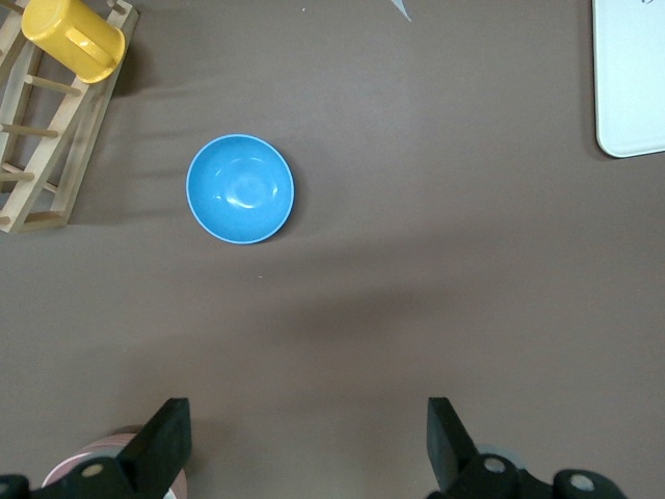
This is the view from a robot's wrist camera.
Tell me the distance between the camera and the spot at 460,125. Answer in cm. A rough figure will do. Digits only. 52
What's the distance to the spot at 427,482 from the camera position (cm)? A rough figure will do. Digits only. 63
dist the spot at 38,266 to the spot at 460,125 (cm)? A rough figure will do. Digits only. 62
Roughly how far is the spot at 534,45 from the spot at 298,371 in the actual scene (cm)? A rough figure will do. Digits only. 54
Does the camera see the spot at 298,371 from a shorter distance than the spot at 11,213? True or false? false
Estimate the camera's range to the spot at 534,45. Answer in cm. A rough figure will do. Digits only. 50
distance from camera to the spot at 38,266 (cm)? A rough figure will do. Digits only. 58
Range to the spot at 419,363 (cm)? A rough figure will do. Digits only. 59
